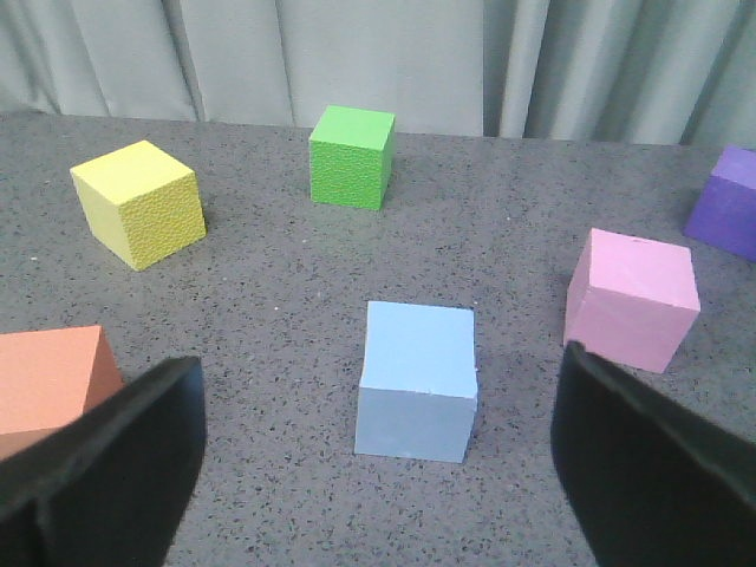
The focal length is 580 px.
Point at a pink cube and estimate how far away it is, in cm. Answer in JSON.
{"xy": [633, 306], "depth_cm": 34.7}
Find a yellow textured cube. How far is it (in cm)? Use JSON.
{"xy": [137, 194], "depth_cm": 39.1}
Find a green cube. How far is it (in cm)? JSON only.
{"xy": [352, 138], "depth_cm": 46.3}
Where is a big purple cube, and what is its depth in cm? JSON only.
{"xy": [723, 219], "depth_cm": 46.1}
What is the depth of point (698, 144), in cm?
65.0
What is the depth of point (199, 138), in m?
0.57
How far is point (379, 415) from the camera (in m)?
0.30
